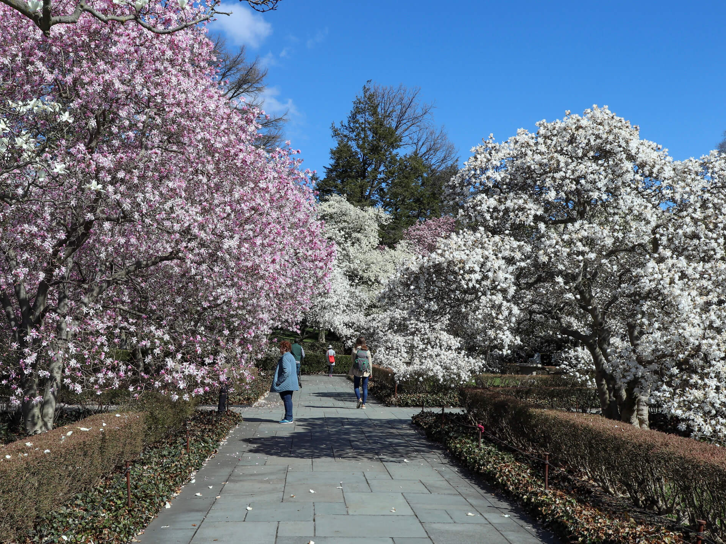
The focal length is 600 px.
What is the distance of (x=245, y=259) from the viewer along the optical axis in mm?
10257

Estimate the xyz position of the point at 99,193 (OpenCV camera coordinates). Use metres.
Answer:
(-3.79, -1.12, 8.59)

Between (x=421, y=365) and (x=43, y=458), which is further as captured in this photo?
(x=421, y=365)

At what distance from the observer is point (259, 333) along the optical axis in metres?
12.3

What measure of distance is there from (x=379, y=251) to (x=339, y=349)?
725 centimetres

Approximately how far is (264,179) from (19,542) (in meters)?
7.26

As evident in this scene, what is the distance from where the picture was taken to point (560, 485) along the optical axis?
7501 millimetres

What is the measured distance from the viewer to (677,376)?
26.1ft

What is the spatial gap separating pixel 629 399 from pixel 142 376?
7956 mm

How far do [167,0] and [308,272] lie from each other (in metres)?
7.00

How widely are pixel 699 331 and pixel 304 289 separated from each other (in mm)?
9409

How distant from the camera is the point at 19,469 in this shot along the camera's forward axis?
5024 mm

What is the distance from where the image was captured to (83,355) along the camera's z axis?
1059cm

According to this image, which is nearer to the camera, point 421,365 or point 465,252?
point 465,252

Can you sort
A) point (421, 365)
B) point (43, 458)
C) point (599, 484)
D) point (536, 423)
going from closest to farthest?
point (43, 458), point (599, 484), point (536, 423), point (421, 365)

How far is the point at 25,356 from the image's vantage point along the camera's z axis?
9239mm

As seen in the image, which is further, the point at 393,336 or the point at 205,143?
the point at 393,336

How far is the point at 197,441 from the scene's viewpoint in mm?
9978

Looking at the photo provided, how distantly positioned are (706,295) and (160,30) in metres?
7.41

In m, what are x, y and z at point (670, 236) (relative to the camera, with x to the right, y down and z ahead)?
(4.47, -0.52, 8.76)

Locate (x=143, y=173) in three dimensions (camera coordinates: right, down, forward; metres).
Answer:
(-3.34, -1.50, 9.10)

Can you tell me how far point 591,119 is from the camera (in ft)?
32.0

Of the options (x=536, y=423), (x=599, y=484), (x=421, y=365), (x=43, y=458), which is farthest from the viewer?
(x=421, y=365)
